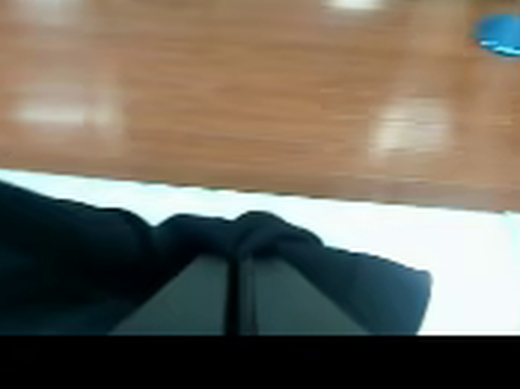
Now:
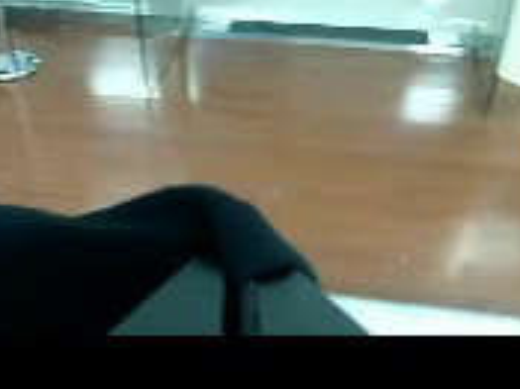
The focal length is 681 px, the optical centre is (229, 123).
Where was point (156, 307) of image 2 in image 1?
on the gripper
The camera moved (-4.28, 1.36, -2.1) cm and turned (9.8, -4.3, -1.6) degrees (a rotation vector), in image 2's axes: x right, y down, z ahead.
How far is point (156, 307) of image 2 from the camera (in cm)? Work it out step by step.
Same point in image 1: it moves with the camera, so can't triangulate
Depth ≈ 14.2 cm
